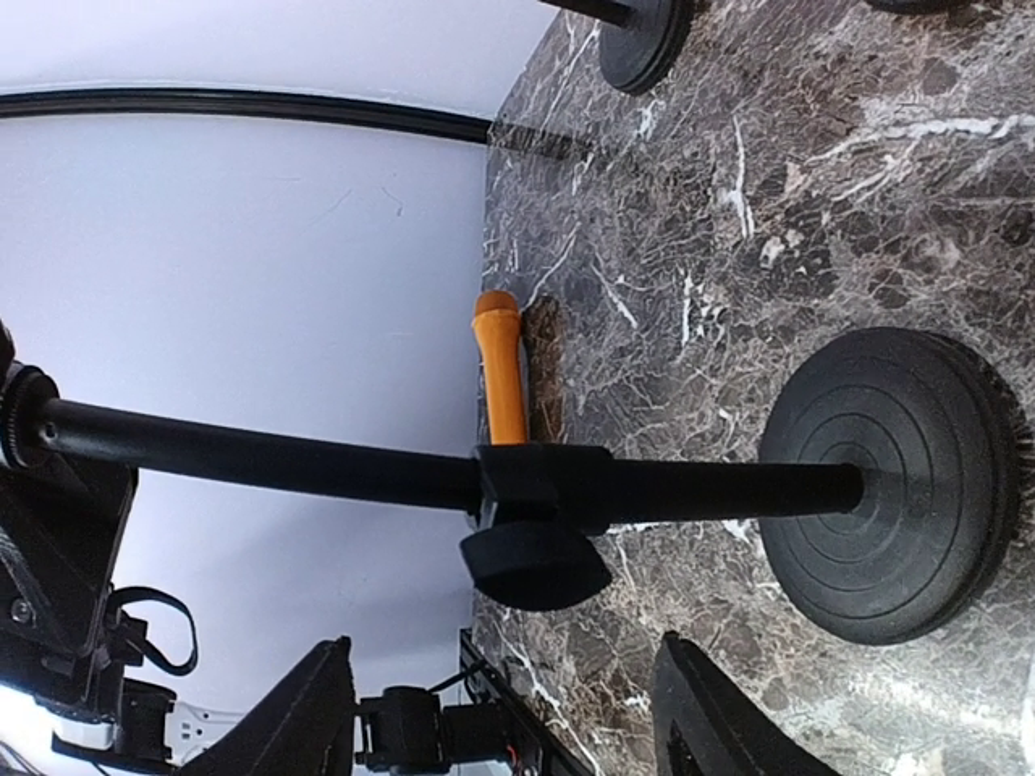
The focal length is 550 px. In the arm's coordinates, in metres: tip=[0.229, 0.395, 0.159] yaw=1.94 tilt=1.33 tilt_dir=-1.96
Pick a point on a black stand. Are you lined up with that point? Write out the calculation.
Black stand: at (644, 33)
Going straight down, the gripper lands at: (905, 591)
Error right in the picture ≈ -0.084 m
Error up in the picture ≈ 0.333 m
Picture right, in the arm's axes = (cos(yaw), sin(yaw)) = (cos(1.94), sin(1.94)) = (-0.361, 0.933)
Picture up, in the arm's axes = (-sin(yaw), cos(yaw)) = (-0.933, -0.361)
Move = error right × picture right + error up × picture up = -0.084 × (-0.361, 0.933) + 0.333 × (-0.933, -0.361) = (-0.280, -0.199) m
New position = tip + move = (0.229, 0.395) + (-0.280, -0.199) = (-0.051, 0.196) m
Distance to move = √((-0.280)² + (-0.199)²) = 0.344 m
Lined up (within 0.02 m)? 0.344 ≥ 0.02, so no
